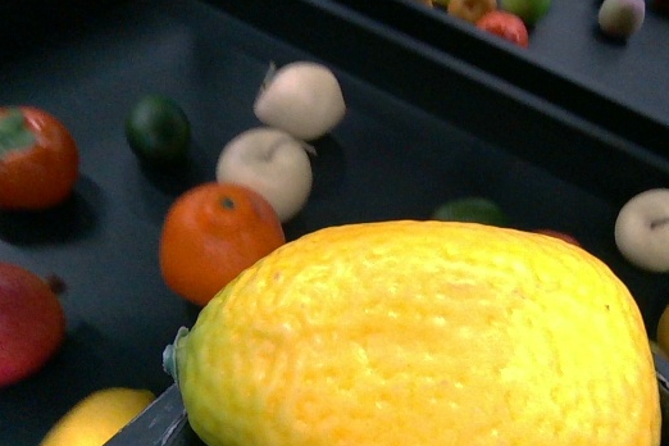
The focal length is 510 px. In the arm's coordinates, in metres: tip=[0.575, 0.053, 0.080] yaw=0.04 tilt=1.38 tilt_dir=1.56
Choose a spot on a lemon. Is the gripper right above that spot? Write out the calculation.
Lemon: pixel (422, 385)
Where the gripper would land: (423, 364)
Offset right in the picture ~ -0.010 m
Offset up in the picture ~ -0.023 m
Picture right, in the arm's axes = (cos(yaw), sin(yaw)) = (cos(0.04), sin(0.04)) = (0.999, 0.040)
Picture up, in the arm's axes = (-sin(yaw), cos(yaw)) = (-0.040, 0.999)
Move = offset right * picture right + offset up * picture up = -0.010 * (0.999, 0.040) + (-0.023) * (-0.040, 0.999) = (-0.009, -0.023) m
New position = tip + move = (0.575, 0.053) + (-0.009, -0.023) = (0.566, 0.030) m
Length of the move = sqrt((-0.009)**2 + (-0.023)**2) = 0.025 m
Lined up (within 0.02 m)? 0.025 >= 0.02, so no
